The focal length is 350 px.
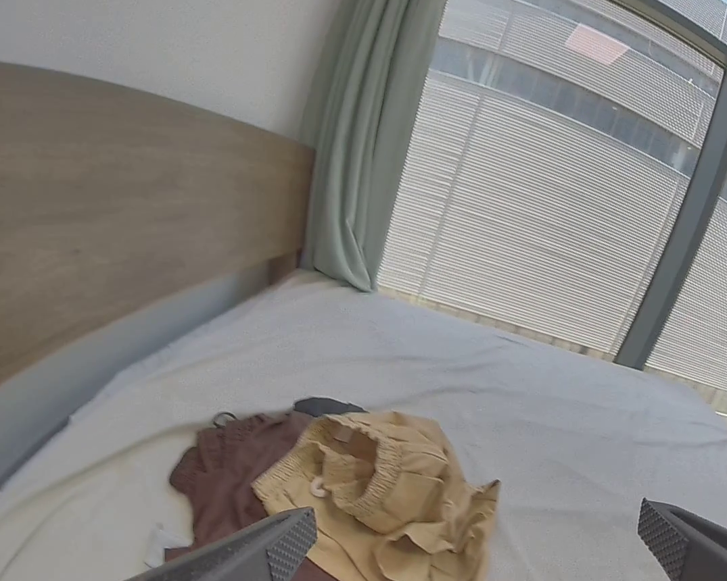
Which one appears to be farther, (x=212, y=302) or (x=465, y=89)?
(x=465, y=89)

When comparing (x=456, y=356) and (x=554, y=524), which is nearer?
(x=554, y=524)

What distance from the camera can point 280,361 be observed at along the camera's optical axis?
2.536 ft

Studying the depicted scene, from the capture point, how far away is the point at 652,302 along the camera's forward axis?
1246mm

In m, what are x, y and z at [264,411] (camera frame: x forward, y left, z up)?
(0.597, 0.179, -0.203)

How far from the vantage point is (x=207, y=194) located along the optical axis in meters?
0.82

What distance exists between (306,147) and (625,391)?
1479 mm

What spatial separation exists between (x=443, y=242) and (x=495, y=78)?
2.371 ft

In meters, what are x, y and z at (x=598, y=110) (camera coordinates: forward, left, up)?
(1.193, -0.939, 0.818)

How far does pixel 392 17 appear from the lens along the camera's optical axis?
1.12 m

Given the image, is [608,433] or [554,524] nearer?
[554,524]

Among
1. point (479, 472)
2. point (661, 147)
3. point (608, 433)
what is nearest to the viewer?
point (479, 472)

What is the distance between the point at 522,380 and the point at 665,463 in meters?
0.47

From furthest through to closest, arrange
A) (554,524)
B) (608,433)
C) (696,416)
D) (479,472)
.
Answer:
(696,416) > (608,433) > (479,472) > (554,524)

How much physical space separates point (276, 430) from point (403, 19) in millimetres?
1378

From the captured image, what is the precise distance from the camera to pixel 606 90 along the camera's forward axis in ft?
3.82

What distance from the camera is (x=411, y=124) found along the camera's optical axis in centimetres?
125.1

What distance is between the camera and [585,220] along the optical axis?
1.31 meters

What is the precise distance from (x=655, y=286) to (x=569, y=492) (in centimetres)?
130.6

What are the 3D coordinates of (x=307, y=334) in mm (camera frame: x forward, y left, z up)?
(922, 147, -111)

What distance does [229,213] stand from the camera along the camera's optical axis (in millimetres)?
922

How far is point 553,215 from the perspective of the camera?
52.63 inches

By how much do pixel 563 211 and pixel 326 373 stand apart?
120.4 cm
